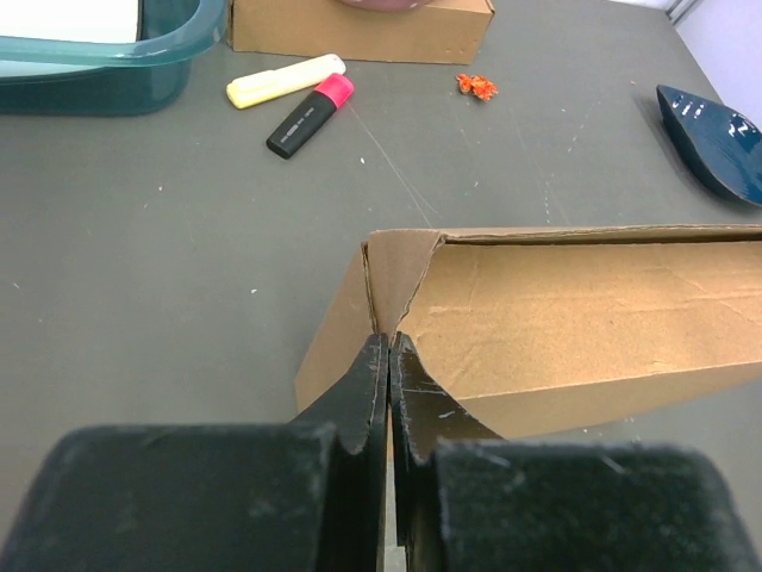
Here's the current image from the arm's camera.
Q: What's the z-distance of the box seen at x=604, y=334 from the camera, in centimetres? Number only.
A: 19
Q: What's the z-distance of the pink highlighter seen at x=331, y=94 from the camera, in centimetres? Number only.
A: 42
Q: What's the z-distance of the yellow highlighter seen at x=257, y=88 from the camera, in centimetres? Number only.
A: 40
